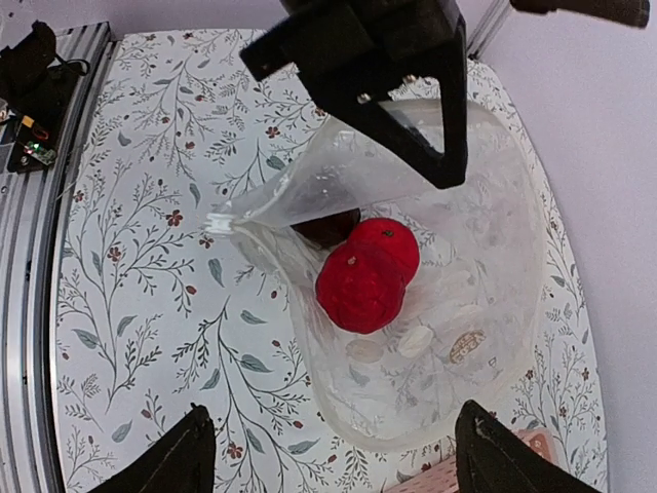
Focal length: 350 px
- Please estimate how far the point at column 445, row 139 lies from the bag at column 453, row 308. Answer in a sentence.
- The actual distance between the point at column 445, row 139 and the bag at column 453, row 308 is close to 270 mm.
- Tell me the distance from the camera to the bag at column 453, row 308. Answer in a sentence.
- The camera depth at the bag at column 453, row 308 is 370 mm.
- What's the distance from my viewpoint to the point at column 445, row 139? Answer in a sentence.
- Measured from the camera, the point at column 445, row 139 is 142 mm away.
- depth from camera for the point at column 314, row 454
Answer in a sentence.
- Measured from the camera, the point at column 314, row 454 is 296 mm away.
